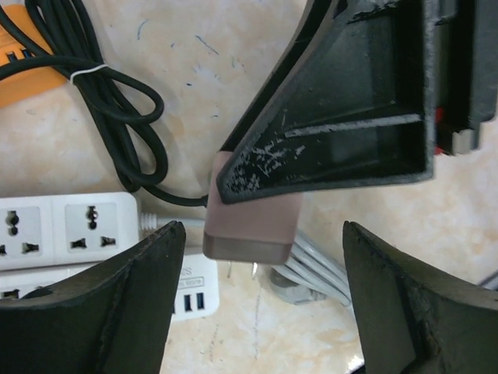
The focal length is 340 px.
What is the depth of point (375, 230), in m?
0.330
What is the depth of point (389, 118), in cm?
11.5
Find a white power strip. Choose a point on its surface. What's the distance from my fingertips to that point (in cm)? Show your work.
Where the fingertips would meet: pixel (263, 230), depth ≈ 14.9 cm
White power strip: pixel (15, 233), depth ≈ 22.6 cm
Forward = object depth − fingertip depth = 22.6 − 14.9 = 7.7 cm
Right of the fingertips ≈ -16.8 cm
Down from the fingertips ≈ 1.2 cm
Distance = √(forward² + right² + down²) = √(7.7² + (-16.8)² + 1.2²) = 18.5 cm
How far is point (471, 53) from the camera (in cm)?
10.4
